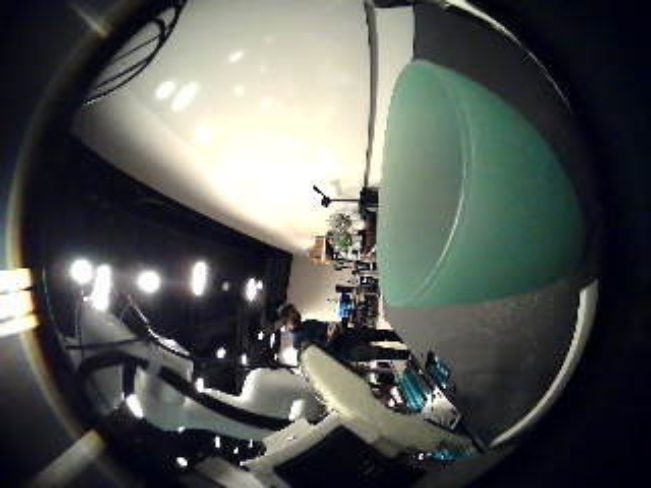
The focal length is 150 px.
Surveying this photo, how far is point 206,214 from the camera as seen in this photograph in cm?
236.6

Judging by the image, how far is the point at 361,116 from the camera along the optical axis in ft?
2.153

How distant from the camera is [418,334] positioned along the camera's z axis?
0.317 m

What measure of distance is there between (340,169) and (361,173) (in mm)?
166

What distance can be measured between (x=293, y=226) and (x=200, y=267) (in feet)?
6.307

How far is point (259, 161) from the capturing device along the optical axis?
1.100 meters

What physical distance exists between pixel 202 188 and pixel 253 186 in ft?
2.391

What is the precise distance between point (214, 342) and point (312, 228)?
11.792ft

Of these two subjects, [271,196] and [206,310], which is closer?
[271,196]

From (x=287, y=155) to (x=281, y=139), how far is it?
0.518 feet

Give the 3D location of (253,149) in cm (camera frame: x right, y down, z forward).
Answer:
(-52.4, -66.1, 96.6)

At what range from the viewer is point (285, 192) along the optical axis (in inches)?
60.98

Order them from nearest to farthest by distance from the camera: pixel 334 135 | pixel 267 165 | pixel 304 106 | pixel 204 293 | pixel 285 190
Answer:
pixel 304 106
pixel 334 135
pixel 267 165
pixel 285 190
pixel 204 293

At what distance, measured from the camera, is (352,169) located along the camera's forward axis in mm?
1123

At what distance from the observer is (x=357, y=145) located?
34.29 inches

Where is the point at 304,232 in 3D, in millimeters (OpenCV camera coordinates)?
(-406, -145, 2927)

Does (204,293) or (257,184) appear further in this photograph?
(204,293)

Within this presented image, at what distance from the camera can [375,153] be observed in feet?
3.008

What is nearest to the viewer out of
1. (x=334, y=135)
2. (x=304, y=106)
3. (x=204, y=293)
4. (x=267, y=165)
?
(x=304, y=106)

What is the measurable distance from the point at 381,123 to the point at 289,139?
558mm

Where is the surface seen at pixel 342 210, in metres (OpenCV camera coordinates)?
(0.209, -0.365, 1.867)

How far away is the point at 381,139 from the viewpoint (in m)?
0.783

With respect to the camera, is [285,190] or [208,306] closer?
[285,190]
